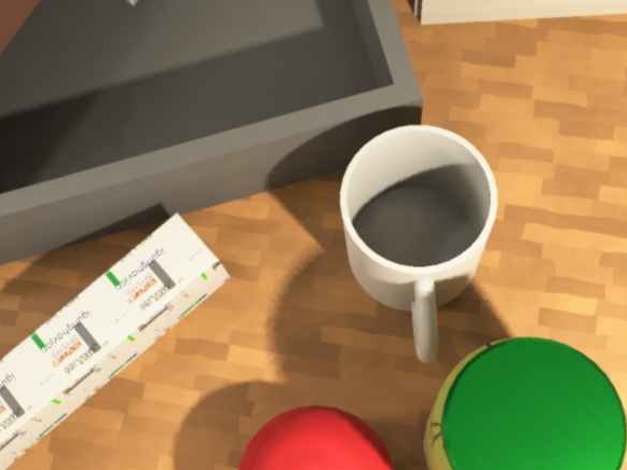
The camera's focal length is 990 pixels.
### How far is the mug seen at (418, 221) from where the picture was taken (centimeters)? Answer in a sentence.
In this image, the depth of the mug seen at (418, 221) is roughly 57.4 cm.

### Who is nearer to the camera, the spot at (463, 434) or the spot at (15, 365)? Answer in a sentence.
The spot at (463, 434) and the spot at (15, 365) differ in depth, and the closer of them is the spot at (463, 434).

### Find the depth of the jar seen at (526, 429). Measure in centimeters. Answer in a sentence.
Relative to the camera, the jar seen at (526, 429) sits at a depth of 40.9 cm.

### What's the front-to-back distance from the spot at (617, 434) to the spot at (403, 91), relative to the camera (centimeters)? Answer in a sentence.
The spot at (403, 91) is farther from the camera than the spot at (617, 434) by 11.4 cm.

